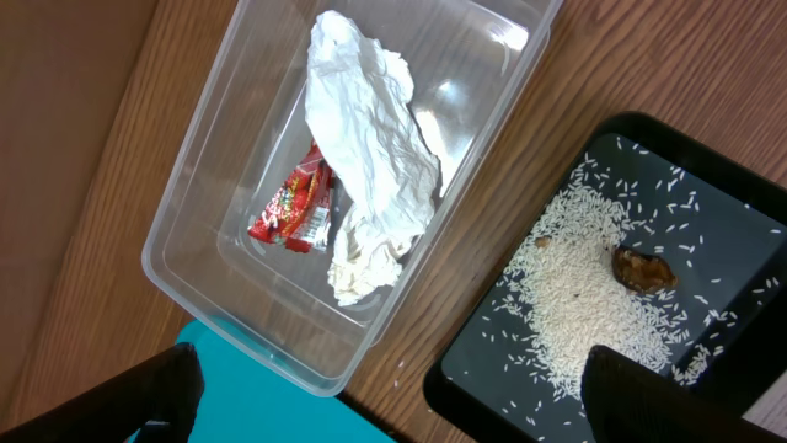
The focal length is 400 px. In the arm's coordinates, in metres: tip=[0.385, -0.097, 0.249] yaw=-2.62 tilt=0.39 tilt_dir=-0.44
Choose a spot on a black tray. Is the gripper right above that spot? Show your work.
Black tray: at (739, 256)
Where the gripper would land: (460, 229)
Gap right in the image ≈ 0.204 m
Gap up in the image ≈ -0.011 m
Image right, in the arm's axes = (cos(yaw), sin(yaw)) = (cos(-2.62), sin(-2.62)) = (-0.867, -0.498)
Image up, in the arm's axes = (-sin(yaw), cos(yaw)) = (0.498, -0.867)
Move = gap right * image right + gap up * image up = 0.204 * (-0.867, -0.498) + (-0.011) * (0.498, -0.867) = (-0.182, -0.092) m
Target = tip + move = (0.385, -0.097) + (-0.182, -0.092) = (0.203, -0.189) m
Distance to move = sqrt((-0.182)^2 + (-0.092)^2) = 0.204 m
Lined up (within 0.02 m)? 0.204 >= 0.02, so no
